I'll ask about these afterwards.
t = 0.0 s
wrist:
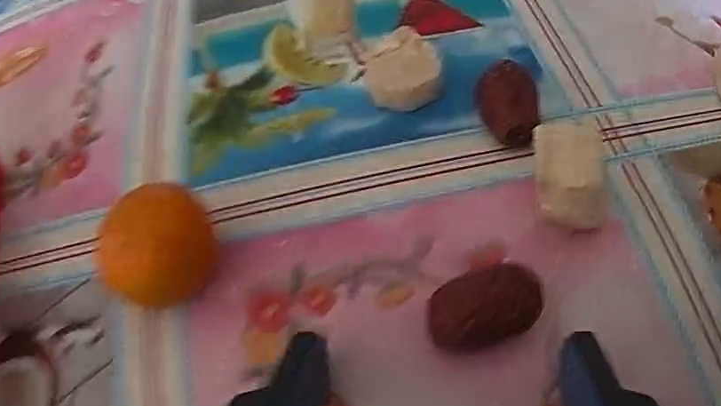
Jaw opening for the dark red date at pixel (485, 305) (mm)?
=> 17
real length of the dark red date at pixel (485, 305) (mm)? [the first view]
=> 27
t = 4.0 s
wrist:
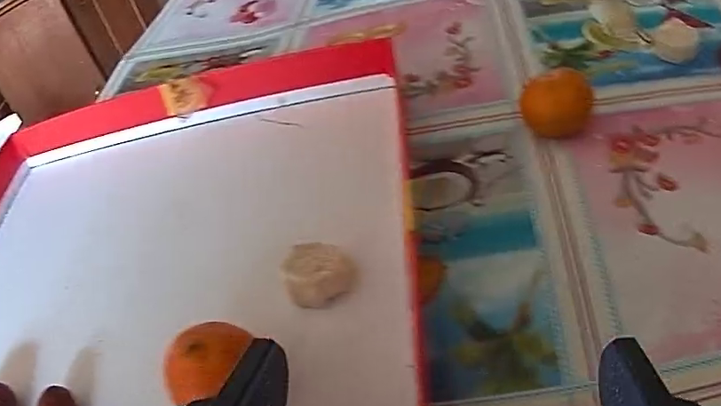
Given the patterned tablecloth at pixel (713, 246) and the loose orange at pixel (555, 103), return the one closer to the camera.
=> patterned tablecloth
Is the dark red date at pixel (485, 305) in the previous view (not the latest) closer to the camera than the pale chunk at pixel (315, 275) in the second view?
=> yes
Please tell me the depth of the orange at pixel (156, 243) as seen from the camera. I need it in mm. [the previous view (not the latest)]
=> 111
